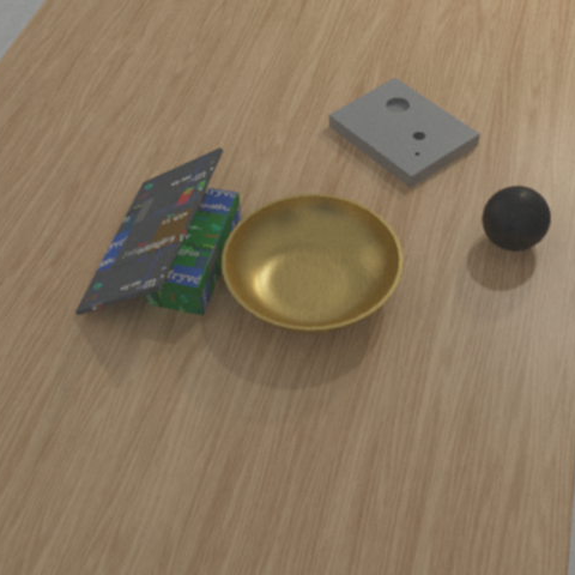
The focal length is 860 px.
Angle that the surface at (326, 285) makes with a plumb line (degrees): 90°
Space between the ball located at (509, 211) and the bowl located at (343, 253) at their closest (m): 0.079 m
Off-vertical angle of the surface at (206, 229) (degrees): 90°
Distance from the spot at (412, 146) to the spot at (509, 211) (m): 0.145 m
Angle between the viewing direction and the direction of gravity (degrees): 39°
